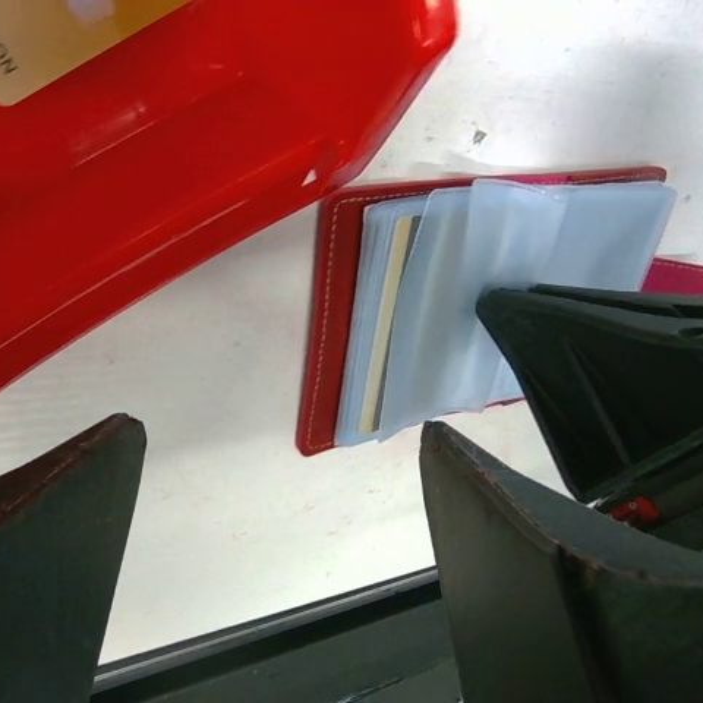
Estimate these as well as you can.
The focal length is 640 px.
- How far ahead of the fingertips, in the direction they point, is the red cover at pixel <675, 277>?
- 132 mm.
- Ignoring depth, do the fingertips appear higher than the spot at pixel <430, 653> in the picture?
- Yes.
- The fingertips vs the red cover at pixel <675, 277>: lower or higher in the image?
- The fingertips are lower in the image.
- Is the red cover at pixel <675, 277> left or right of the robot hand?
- I'm going with right.
